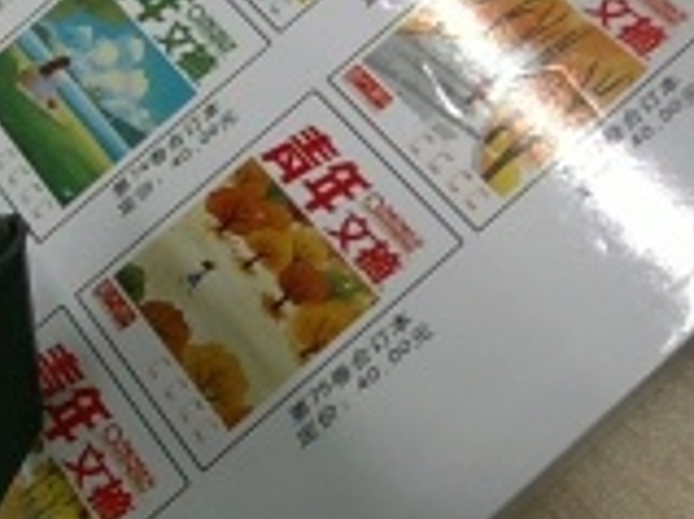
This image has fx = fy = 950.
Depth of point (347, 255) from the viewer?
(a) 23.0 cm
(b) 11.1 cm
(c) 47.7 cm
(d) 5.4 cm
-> b
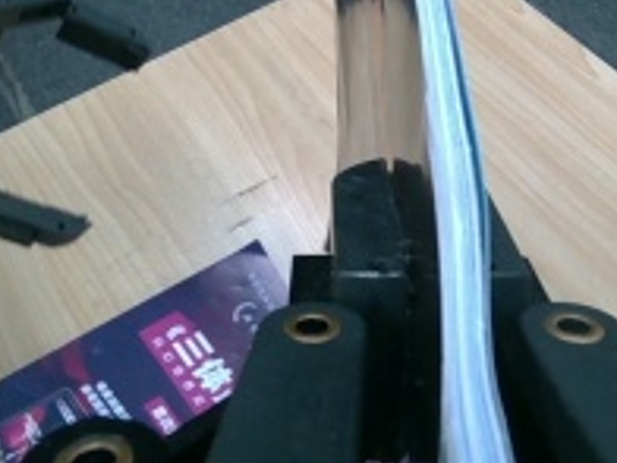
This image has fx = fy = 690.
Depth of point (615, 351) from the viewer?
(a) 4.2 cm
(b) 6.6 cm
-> b
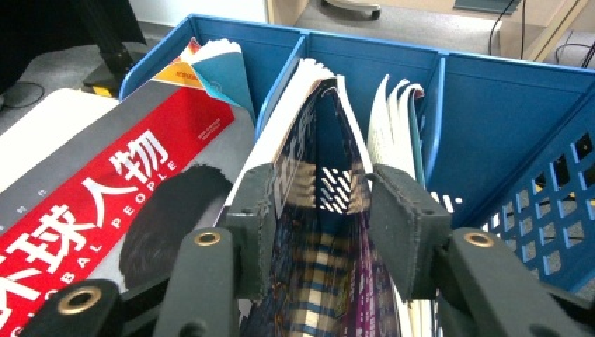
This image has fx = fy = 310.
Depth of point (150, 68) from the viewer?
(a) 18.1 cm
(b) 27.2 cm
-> a
